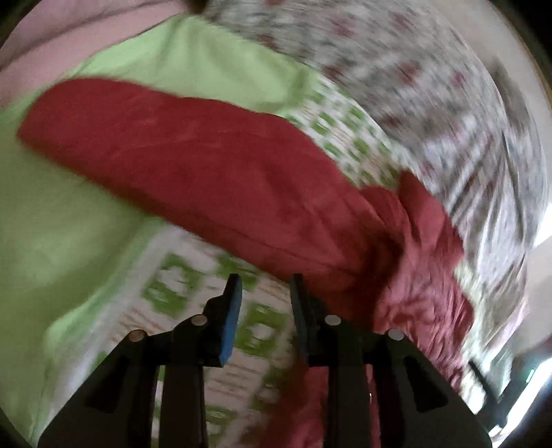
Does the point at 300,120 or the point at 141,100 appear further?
the point at 300,120

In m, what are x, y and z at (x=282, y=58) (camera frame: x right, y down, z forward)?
(0.029, -0.306, 0.301)

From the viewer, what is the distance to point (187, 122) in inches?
6.91

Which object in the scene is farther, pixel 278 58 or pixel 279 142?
pixel 278 58

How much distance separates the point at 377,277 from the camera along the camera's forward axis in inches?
7.22

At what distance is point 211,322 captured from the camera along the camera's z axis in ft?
0.248

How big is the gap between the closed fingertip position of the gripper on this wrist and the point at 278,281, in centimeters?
7.3

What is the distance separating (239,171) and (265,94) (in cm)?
22.0

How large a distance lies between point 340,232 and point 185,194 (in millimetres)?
139

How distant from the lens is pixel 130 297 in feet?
0.435

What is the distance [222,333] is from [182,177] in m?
0.127

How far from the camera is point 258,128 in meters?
0.199

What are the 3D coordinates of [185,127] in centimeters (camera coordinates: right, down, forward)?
(-7.5, -9.1, 17.2)

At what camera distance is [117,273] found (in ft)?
0.436

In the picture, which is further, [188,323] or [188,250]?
[188,250]

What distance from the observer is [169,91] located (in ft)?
0.800

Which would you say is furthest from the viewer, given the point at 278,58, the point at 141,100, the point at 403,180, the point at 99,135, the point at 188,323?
the point at 403,180

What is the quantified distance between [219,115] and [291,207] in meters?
0.118

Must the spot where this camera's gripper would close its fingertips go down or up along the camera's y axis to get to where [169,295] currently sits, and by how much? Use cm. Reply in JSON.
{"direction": "down", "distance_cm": 2.0}

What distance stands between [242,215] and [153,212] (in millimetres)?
75

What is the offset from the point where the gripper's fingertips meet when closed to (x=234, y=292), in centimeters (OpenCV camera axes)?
(-1.5, -0.3, -3.4)

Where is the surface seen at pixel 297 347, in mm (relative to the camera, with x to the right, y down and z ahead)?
(29, 115, 176)

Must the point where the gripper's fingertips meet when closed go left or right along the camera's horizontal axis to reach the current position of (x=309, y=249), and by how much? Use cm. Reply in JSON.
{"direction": "right", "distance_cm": 3.7}

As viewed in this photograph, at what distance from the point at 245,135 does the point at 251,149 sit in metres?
0.019

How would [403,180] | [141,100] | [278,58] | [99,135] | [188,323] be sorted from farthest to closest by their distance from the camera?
[403,180] → [278,58] → [141,100] → [99,135] → [188,323]

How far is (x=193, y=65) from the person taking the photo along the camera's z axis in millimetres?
274

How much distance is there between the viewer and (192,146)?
16.7 cm
